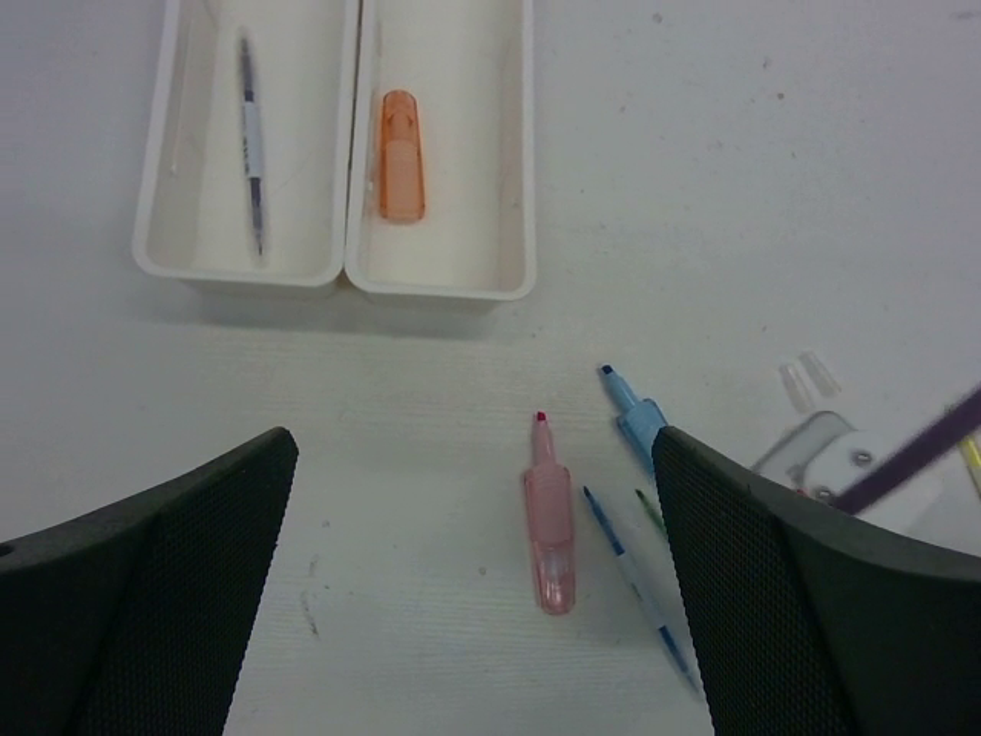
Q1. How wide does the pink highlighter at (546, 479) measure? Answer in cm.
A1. 2.5 cm

